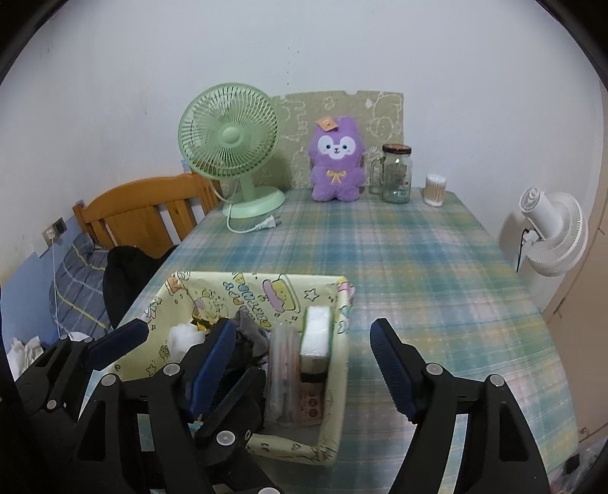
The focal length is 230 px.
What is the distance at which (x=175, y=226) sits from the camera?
782 mm

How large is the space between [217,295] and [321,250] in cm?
21.9

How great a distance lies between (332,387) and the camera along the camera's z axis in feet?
0.433

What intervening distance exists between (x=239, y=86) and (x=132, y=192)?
0.642 metres

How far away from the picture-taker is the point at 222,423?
0.071 m

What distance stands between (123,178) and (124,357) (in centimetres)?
87.4

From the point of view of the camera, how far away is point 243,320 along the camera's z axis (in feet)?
0.733

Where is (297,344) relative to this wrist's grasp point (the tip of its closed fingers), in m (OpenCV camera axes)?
(-0.006, 0.043, 0.087)

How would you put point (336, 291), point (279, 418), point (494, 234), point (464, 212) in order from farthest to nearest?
point (494, 234), point (464, 212), point (336, 291), point (279, 418)

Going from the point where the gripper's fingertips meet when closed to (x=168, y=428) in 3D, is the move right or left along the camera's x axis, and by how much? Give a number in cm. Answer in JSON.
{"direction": "left", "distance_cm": 3.9}

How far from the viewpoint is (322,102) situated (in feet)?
1.670

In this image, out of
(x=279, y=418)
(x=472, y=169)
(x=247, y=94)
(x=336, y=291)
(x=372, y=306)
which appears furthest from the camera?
(x=472, y=169)

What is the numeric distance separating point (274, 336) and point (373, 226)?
1.092 feet

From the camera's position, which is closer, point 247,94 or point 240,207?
point 247,94

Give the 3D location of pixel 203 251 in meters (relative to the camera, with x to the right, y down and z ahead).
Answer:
(-0.206, -0.022, 0.460)

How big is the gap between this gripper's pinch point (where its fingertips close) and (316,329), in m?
0.053

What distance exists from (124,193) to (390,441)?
41.47 inches

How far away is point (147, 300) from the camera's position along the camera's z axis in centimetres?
35.3

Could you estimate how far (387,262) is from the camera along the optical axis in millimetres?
367

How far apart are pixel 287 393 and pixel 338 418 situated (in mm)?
70

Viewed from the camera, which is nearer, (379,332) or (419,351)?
(379,332)

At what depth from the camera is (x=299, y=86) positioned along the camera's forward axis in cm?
48.5

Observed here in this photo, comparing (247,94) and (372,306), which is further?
(247,94)

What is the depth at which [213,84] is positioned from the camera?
488 mm

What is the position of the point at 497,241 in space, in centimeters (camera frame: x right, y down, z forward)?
(73.2, -7.8, 65.0)

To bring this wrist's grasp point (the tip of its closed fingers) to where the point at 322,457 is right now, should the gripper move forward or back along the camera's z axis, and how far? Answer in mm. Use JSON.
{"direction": "back", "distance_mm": 33}

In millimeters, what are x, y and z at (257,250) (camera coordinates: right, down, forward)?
(-83, -21, 437)
